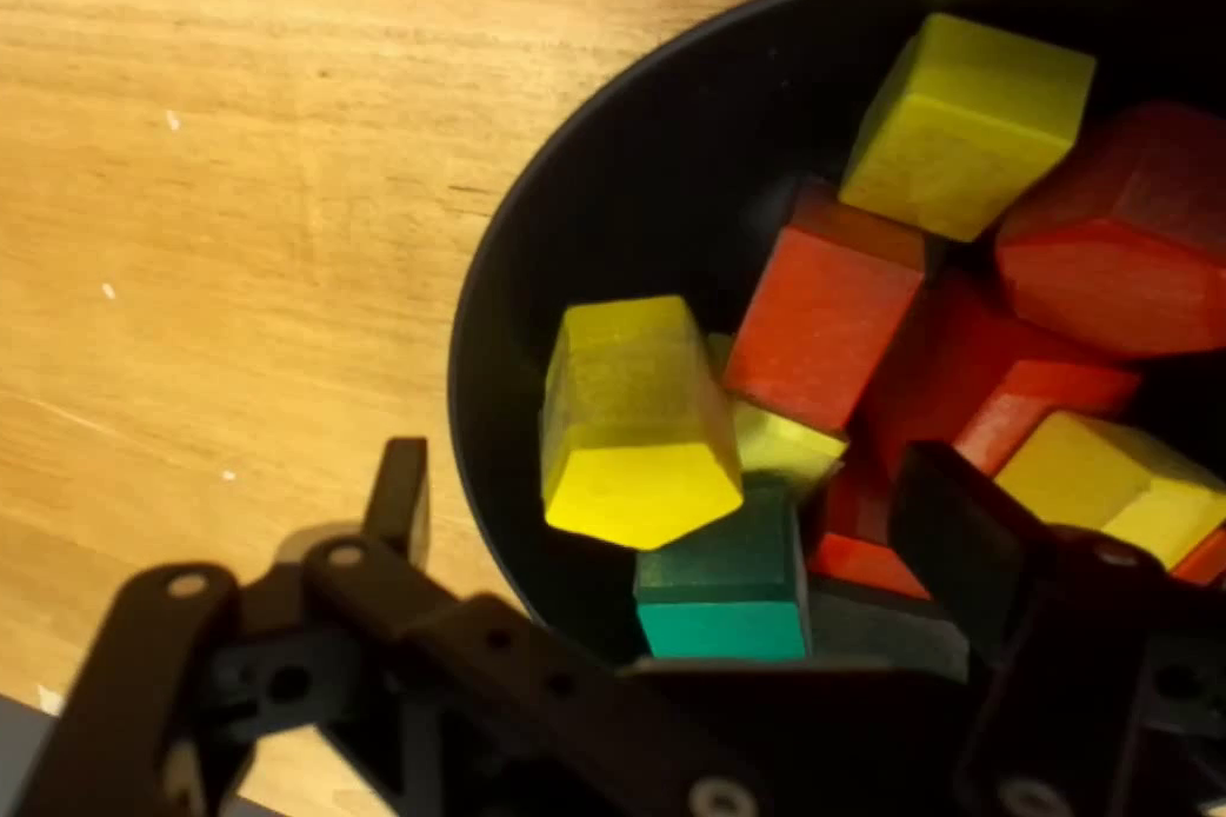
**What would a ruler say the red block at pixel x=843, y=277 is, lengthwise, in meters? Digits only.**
0.043

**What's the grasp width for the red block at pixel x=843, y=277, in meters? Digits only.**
0.027

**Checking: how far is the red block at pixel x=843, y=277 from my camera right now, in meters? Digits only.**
0.161

